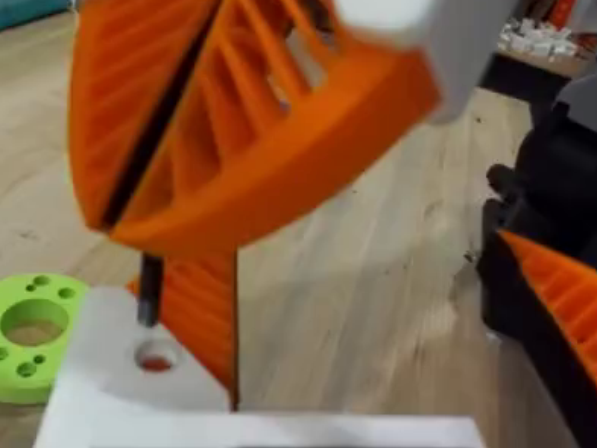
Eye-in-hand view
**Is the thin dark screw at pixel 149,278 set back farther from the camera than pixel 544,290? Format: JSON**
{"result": false}

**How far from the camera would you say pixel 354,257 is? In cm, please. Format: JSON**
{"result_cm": 47.8}

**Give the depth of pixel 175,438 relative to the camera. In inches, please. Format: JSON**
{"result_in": 2.9}

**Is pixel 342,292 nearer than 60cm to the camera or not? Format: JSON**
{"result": true}

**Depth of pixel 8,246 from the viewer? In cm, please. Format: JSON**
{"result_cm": 37.7}

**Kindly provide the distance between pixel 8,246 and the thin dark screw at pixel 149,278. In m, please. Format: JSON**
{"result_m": 0.327}

